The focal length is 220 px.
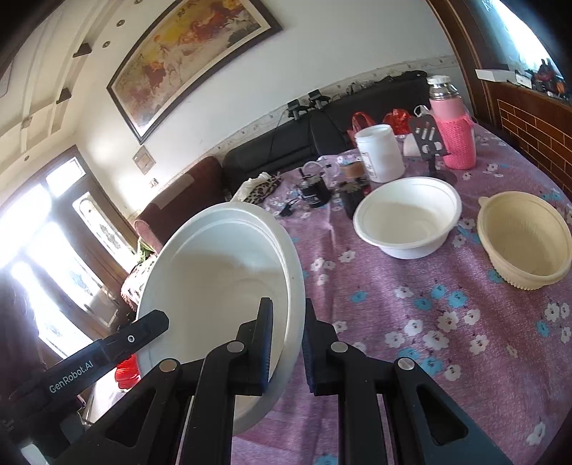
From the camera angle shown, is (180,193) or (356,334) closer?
(356,334)

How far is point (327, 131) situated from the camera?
4.189ft

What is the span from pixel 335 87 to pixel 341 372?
68.92 inches

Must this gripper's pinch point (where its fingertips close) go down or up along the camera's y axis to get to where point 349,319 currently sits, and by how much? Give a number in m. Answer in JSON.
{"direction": "down", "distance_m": 0.048}

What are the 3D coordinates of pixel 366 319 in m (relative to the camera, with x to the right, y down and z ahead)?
(0.095, 0.082, 0.226)

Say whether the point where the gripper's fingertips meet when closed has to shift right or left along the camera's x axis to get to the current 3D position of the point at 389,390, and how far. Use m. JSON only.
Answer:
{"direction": "right", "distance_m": 0.038}

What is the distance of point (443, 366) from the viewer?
13.9cm

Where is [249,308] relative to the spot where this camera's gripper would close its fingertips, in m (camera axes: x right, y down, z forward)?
(-0.026, 0.010, 0.030)

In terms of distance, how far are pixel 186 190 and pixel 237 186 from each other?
1.383 ft

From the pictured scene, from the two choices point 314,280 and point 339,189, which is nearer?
point 314,280

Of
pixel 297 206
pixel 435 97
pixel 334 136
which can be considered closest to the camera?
pixel 435 97

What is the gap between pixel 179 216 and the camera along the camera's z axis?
145.1cm

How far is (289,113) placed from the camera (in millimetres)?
1415

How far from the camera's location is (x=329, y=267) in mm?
315

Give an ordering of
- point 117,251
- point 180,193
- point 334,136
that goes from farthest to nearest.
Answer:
point 117,251
point 180,193
point 334,136

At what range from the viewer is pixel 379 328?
0.210 meters

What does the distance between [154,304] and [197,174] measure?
5.731 feet

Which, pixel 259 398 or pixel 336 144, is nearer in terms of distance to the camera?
pixel 259 398

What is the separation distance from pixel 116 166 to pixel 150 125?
3.277 ft

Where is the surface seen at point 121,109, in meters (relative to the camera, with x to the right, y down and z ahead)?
(-1.842, -1.583, 1.633)

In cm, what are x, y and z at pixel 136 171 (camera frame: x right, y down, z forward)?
(-185.1, -96.5, 222.4)

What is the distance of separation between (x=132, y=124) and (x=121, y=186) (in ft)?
3.472

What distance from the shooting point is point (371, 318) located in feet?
0.734

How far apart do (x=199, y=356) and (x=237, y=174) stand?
5.593 ft

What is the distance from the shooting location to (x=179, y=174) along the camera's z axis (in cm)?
214.5

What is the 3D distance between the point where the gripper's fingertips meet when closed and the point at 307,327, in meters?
0.042

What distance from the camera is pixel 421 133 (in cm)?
29.2
